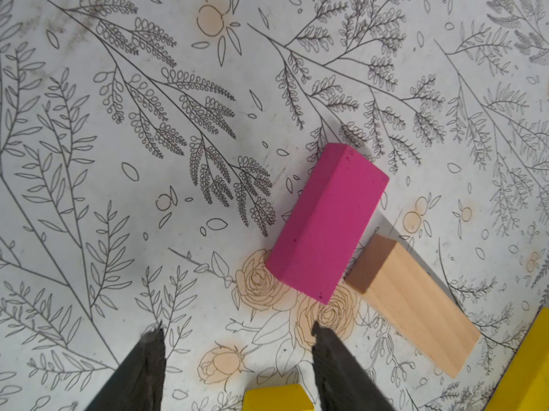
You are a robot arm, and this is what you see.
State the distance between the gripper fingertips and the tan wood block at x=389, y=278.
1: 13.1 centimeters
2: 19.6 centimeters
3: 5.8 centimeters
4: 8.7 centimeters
4: 8.7 centimeters

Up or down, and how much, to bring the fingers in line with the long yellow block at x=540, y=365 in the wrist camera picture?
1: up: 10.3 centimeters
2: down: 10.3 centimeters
2: down: 10.3 centimeters

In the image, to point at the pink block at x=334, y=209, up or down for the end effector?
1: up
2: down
1: up

